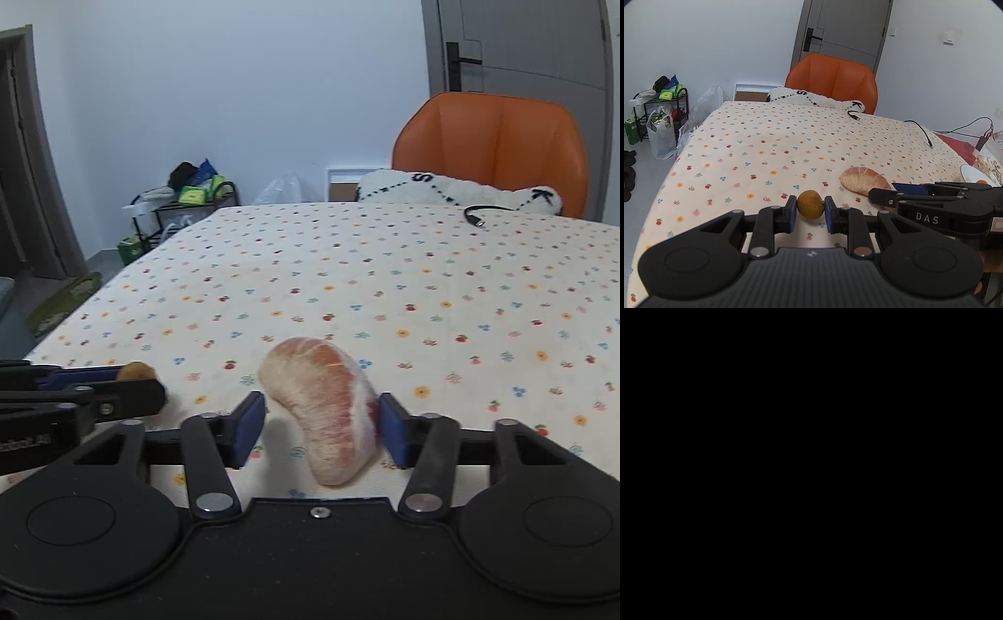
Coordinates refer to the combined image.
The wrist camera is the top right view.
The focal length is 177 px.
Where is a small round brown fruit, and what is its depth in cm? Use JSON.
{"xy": [810, 203], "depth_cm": 14.6}
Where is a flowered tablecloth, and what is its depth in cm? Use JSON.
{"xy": [771, 147], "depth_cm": 26.9}
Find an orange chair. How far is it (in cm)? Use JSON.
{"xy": [832, 80], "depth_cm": 88.3}
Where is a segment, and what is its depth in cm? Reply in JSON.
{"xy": [863, 181], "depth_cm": 21.6}
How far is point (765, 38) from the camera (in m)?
1.26
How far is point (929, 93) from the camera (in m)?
1.02
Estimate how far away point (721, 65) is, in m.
1.30
